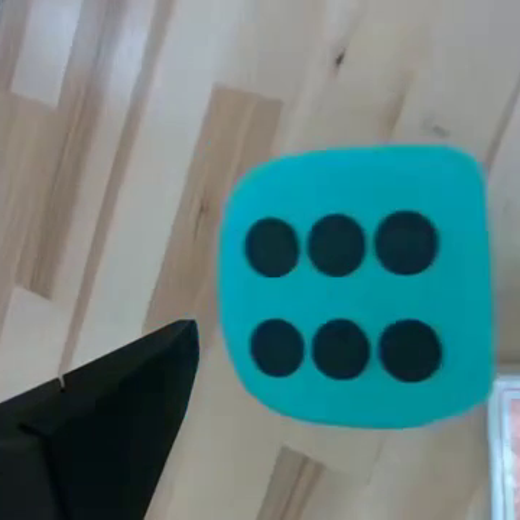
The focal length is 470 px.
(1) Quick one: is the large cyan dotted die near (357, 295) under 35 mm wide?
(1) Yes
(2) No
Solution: 2
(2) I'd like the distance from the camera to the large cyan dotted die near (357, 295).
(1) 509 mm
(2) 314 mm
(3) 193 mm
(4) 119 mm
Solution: 4
